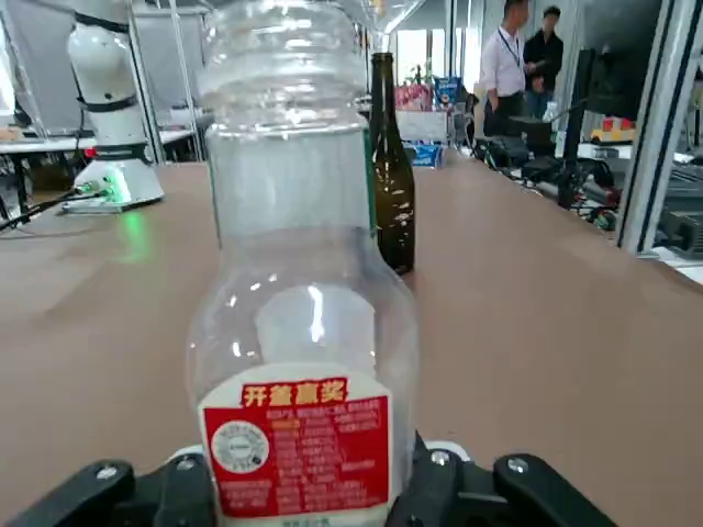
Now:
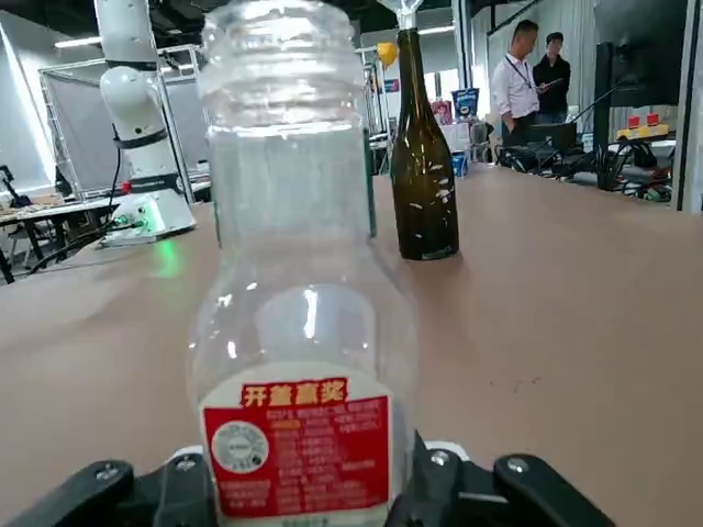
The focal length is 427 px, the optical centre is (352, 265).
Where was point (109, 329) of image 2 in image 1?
[68, 327]
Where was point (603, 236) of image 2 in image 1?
[546, 268]
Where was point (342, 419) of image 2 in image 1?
moved
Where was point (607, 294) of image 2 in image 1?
[532, 340]
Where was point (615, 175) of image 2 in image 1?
[575, 191]
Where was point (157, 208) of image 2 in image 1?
[123, 178]
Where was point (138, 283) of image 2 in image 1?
[101, 269]
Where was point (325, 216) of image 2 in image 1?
moved
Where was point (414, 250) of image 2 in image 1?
hidden
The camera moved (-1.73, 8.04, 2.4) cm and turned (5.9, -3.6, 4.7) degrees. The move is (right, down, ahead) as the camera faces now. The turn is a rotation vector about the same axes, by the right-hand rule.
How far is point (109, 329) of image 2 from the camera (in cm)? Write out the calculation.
Same point in image 1: (68, 327)
Lens distortion: small
With the camera's turn undone = (68, 327) rotated by (-5.9, 3.6, -4.7) degrees = (107, 391)
Disparity in y = 391 - 329 = 62 px
Pixels from centre = 391 - 265 = 126 px
Depth = (focal length * move down - pixels from centre * move ahead) / disparity = (427 * 8.04 - 126 * 2.4) / 62 = (3433.08 - 302.4) / 62 = 3130.68 / 62 = 50.5 cm
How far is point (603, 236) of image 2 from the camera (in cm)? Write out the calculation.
Same point in image 1: (546, 268)
Lens distortion: small
With the camera's turn undone = (546, 268) rotated by (-5.9, 3.6, -4.7) degrees = (582, 295)
Disparity in y = 295 - 236 = 59 px
Pixels from centre = 295 - 265 = 30 px
Depth = (focal length * move down - pixels from centre * move ahead) / disparity = (427 * 8.04 - 30 * 2.4) / 59 = (3433.08 - 72) / 59 = 3361.08 / 59 = 57.0 cm
